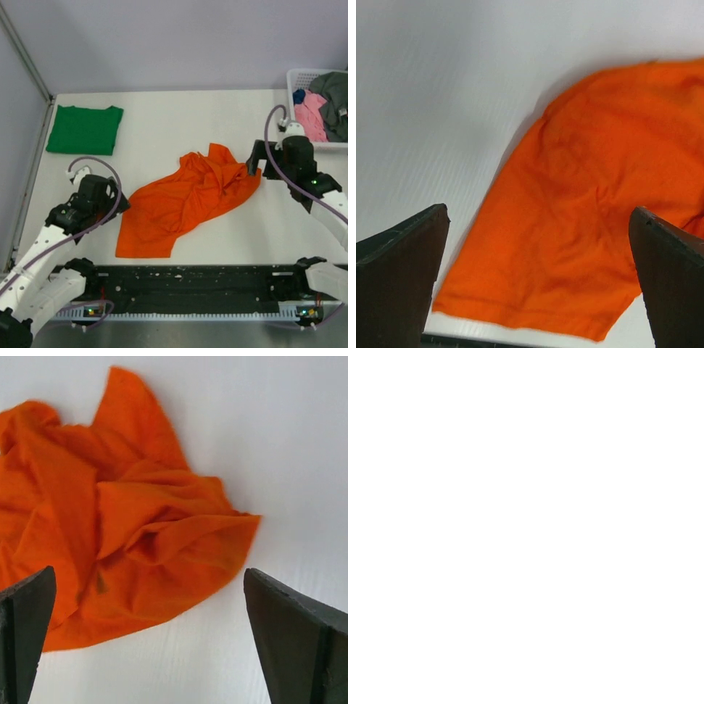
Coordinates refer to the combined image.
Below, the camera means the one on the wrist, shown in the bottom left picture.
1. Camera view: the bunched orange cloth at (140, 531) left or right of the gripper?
left
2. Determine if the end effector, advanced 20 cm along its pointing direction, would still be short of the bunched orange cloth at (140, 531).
no
